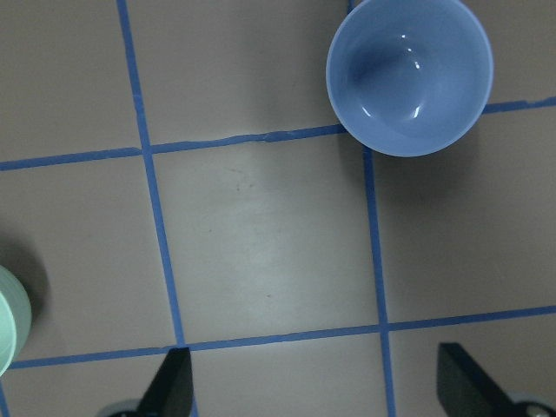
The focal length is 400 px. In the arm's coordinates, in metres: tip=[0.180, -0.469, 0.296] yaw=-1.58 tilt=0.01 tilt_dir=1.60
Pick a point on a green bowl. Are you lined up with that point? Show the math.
Green bowl: at (14, 300)
Spot straight below the gripper: (296, 230)
Error right in the picture ~ -0.292 m
Error up in the picture ~ -0.057 m
Picture right, in the arm's axes = (cos(yaw), sin(yaw)) = (cos(-1.58), sin(-1.58)) = (-0.009, -1.000)
Picture up, in the arm's axes = (-sin(yaw), cos(yaw)) = (1.000, -0.009)
Move = error right * picture right + error up * picture up = -0.292 * (-0.009, -1.000) + (-0.057) * (1.000, -0.009) = (-0.054, 0.293) m
Target = tip + move = (0.180, -0.469) + (-0.054, 0.293) = (0.126, -0.176) m
Length of the move = sqrt((-0.054)**2 + 0.293**2) = 0.298 m
Lined up (within 0.02 m)? 0.298 >= 0.02, so no
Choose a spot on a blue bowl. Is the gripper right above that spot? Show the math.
Blue bowl: at (410, 67)
Spot straight below the gripper: (296, 230)
Error right in the picture ~ 0.121 m
Error up in the picture ~ 0.172 m
Picture right, in the arm's axes = (cos(yaw), sin(yaw)) = (cos(-1.58), sin(-1.58)) = (-0.009, -1.000)
Picture up, in the arm's axes = (-sin(yaw), cos(yaw)) = (1.000, -0.009)
Move = error right * picture right + error up * picture up = 0.121 * (-0.009, -1.000) + 0.172 * (1.000, -0.009) = (0.171, -0.123) m
Target = tip + move = (0.180, -0.469) + (0.171, -0.123) = (0.351, -0.592) m
Length of the move = sqrt(0.171**2 + (-0.123)**2) = 0.211 m
Lined up (within 0.02 m)? 0.211 >= 0.02, so no
